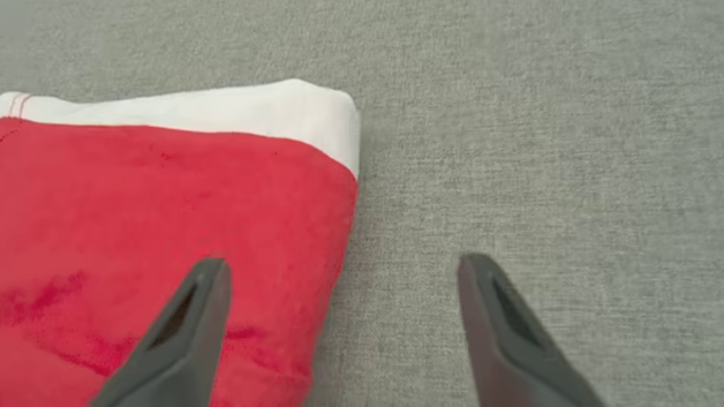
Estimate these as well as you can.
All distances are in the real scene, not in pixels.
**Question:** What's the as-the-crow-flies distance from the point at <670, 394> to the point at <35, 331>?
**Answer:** 17.6 cm

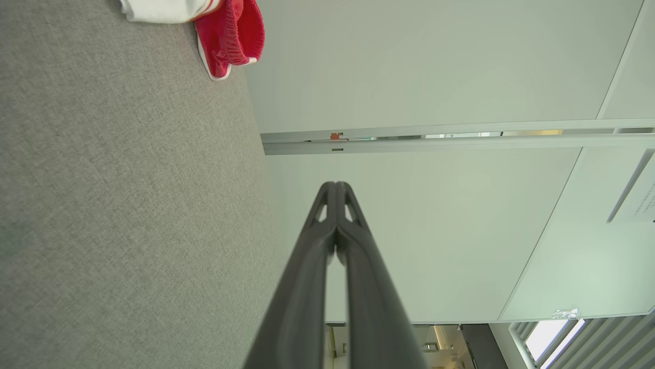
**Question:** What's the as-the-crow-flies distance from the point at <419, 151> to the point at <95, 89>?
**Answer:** 75.2 cm

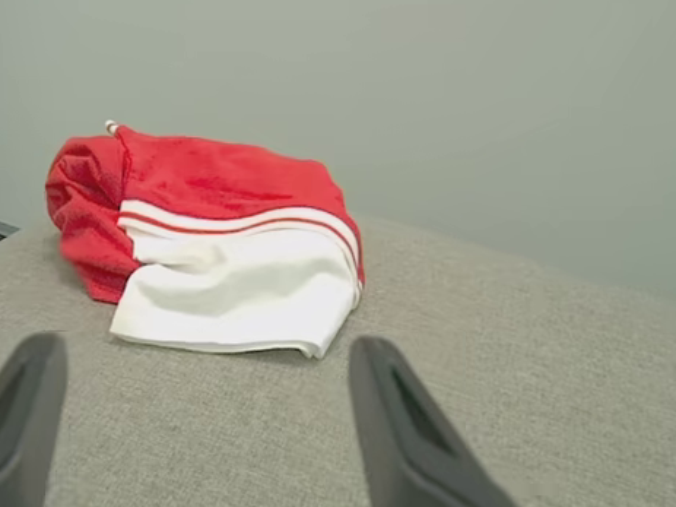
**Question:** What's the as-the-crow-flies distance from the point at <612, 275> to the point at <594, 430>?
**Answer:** 51.6 cm

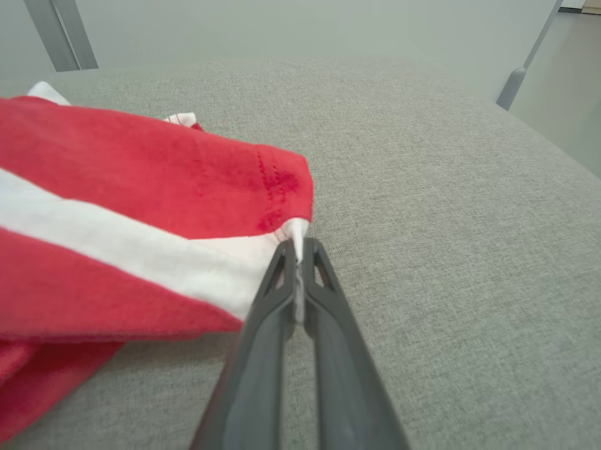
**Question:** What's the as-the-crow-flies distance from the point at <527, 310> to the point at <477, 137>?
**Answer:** 15.9 cm

